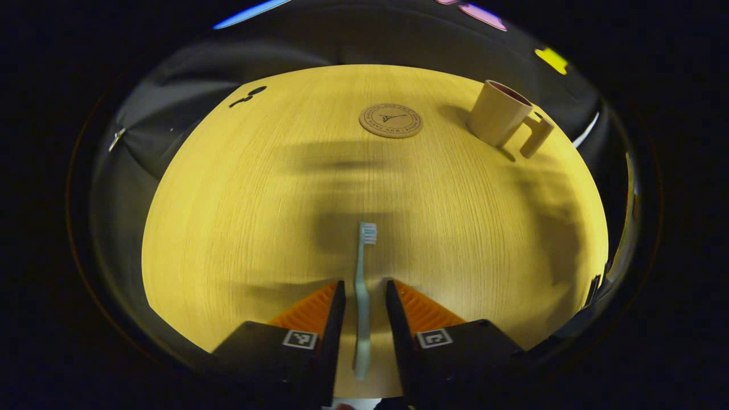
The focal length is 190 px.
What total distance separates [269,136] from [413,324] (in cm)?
29.4

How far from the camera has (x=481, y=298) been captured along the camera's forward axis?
0.134 metres

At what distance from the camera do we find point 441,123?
0.762 feet

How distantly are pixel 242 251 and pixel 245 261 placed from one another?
1.2cm

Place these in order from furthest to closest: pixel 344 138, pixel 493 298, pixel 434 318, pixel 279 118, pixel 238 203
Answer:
pixel 279 118, pixel 344 138, pixel 238 203, pixel 493 298, pixel 434 318

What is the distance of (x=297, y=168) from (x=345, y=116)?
0.400 feet

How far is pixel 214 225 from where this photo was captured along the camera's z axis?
0.164 metres

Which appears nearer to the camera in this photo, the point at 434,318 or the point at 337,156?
the point at 434,318

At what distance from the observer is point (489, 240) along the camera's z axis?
0.516ft

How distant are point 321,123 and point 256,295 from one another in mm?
255

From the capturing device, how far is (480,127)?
0.200 m

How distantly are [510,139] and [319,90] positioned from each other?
0.378 m

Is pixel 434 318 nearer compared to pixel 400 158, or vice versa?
pixel 434 318

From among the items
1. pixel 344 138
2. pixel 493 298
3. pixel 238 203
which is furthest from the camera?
pixel 344 138

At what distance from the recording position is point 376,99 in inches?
10.21

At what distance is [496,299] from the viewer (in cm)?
13.0

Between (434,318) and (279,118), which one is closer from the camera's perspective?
(434,318)

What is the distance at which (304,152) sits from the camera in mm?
205

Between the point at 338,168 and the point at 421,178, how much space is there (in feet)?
0.301

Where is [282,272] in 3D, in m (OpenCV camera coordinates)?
(-0.074, 0.066, 0.147)

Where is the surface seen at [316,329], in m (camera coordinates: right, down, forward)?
(-0.025, 0.075, 0.077)

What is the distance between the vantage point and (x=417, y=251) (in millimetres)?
155

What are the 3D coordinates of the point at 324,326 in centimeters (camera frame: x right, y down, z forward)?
(-2.1, 7.4, 8.1)
